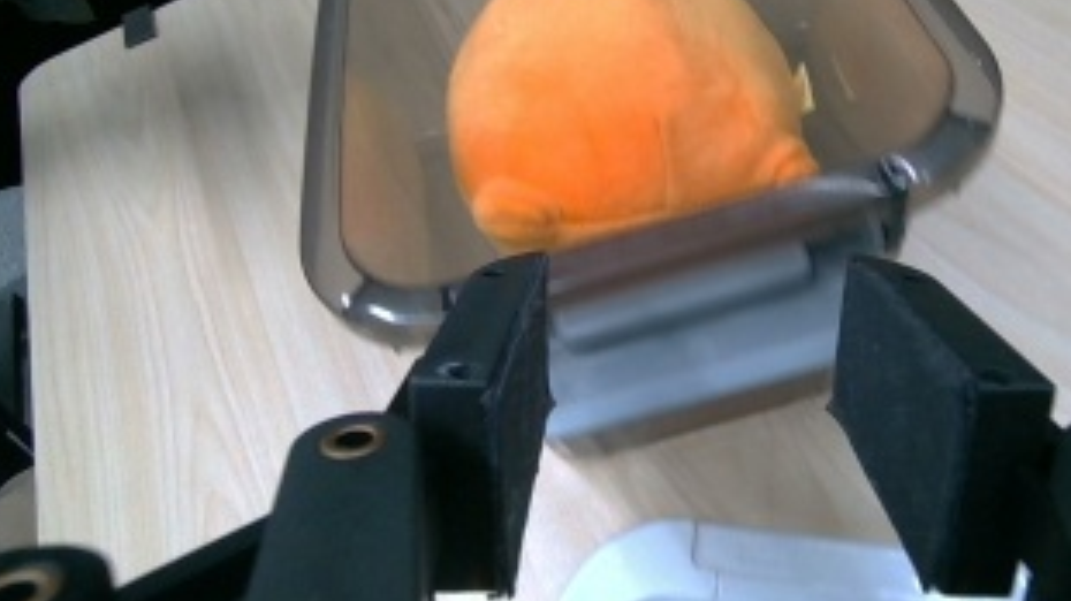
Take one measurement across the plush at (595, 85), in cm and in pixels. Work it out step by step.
True size ≈ 11.2 cm
Edge pixels: (445, 129), (767, 35)
Size in pixels = √((767 − 445)² + (129 − 35)²) = 335 px
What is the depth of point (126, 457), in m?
0.31
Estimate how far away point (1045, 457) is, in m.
0.07
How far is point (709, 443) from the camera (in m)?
0.26
